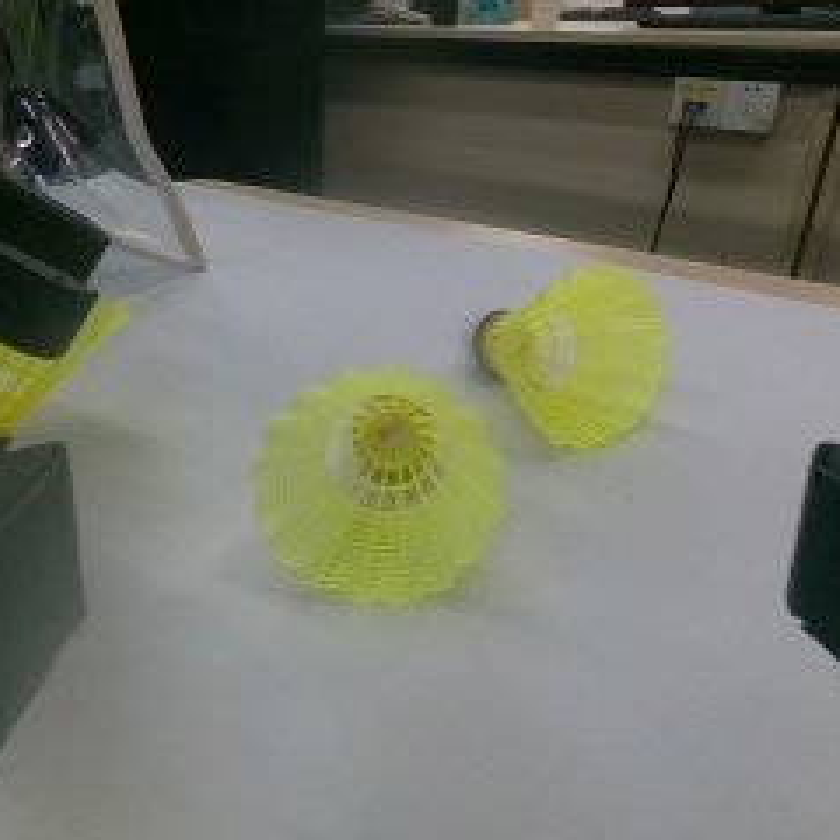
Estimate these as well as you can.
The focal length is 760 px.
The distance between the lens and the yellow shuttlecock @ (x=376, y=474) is 243 millimeters.
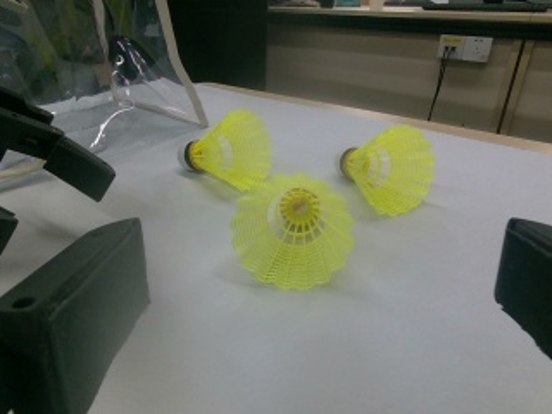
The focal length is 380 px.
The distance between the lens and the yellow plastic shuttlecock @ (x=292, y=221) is 245 millimeters.
